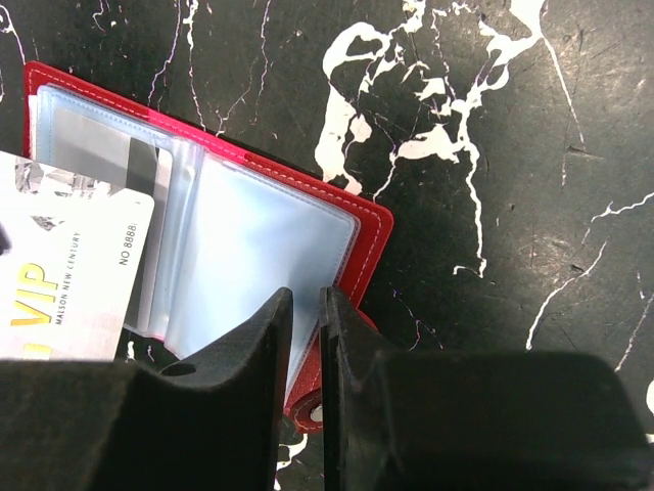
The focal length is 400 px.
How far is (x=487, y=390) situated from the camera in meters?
0.033

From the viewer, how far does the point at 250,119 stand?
14.3 cm

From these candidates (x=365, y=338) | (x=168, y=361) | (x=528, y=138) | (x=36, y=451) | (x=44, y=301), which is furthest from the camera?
(x=168, y=361)

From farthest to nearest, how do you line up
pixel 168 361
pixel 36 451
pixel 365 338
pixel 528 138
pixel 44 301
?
pixel 168 361 > pixel 44 301 > pixel 528 138 > pixel 365 338 > pixel 36 451

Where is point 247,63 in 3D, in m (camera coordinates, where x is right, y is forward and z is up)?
(-0.027, 0.136, 0.063)

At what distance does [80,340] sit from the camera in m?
0.148

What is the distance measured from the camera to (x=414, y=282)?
0.477 ft

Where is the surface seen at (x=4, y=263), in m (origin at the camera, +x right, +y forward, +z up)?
(-0.108, 0.133, -0.005)

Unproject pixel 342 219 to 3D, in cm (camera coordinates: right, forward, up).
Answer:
(0.5, 13.9, 1.0)

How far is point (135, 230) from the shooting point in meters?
0.141

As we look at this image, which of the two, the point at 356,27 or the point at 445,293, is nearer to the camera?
the point at 356,27

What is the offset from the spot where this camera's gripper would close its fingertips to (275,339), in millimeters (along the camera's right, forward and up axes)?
(-4, -54, -4)

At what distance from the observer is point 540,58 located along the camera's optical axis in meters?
0.111

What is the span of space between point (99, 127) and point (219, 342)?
4.36 inches

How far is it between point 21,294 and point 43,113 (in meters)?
0.072

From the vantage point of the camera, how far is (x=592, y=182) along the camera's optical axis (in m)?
0.117

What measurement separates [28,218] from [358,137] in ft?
0.366

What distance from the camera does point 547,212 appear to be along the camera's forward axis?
12.4 cm

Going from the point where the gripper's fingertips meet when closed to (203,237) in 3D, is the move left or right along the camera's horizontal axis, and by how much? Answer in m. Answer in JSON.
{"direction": "left", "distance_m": 0.040}

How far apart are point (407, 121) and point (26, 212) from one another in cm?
12.7

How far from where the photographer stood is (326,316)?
118 mm

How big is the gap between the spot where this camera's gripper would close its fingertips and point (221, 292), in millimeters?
37

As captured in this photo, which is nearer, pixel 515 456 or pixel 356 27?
pixel 515 456

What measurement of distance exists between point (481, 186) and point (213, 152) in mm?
95

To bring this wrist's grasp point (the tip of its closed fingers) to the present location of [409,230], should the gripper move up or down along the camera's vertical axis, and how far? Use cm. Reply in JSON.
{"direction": "up", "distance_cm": 2.3}

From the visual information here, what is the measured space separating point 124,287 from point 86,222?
0.087 ft

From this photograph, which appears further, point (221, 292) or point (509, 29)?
point (221, 292)
